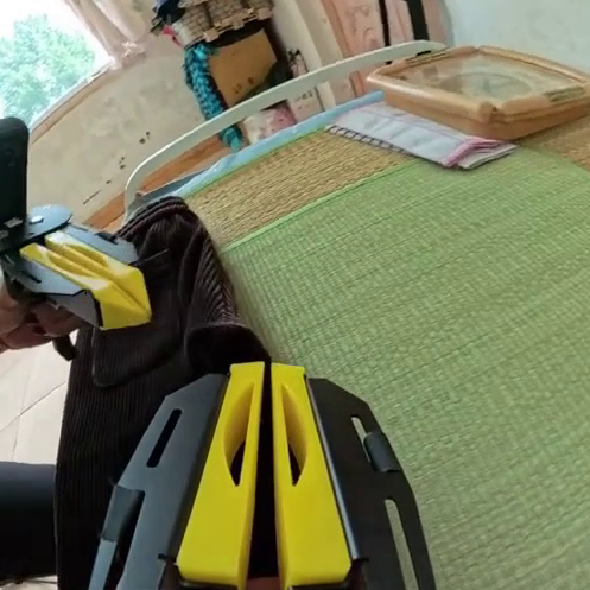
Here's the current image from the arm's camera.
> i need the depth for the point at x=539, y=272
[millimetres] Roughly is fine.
About 319 mm.
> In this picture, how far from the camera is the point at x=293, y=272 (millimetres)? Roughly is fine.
About 448 mm.
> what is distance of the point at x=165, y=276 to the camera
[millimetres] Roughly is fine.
About 442 mm.
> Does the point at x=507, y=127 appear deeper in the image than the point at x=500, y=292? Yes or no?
Yes.
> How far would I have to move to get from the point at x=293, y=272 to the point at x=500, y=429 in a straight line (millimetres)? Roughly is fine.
About 305 mm.
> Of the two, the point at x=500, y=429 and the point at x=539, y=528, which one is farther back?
The point at x=500, y=429.
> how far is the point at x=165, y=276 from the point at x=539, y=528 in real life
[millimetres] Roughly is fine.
About 492 mm.
